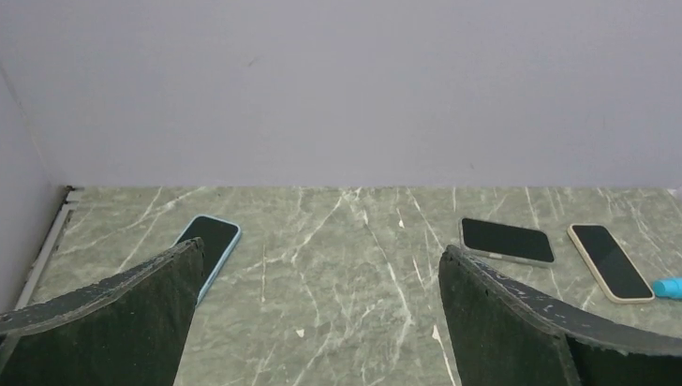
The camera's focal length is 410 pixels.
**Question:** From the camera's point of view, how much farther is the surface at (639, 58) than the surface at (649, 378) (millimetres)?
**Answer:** 568

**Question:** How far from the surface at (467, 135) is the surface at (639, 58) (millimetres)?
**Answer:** 271

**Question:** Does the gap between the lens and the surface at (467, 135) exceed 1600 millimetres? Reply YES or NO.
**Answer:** NO

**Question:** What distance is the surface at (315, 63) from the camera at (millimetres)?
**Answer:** 554

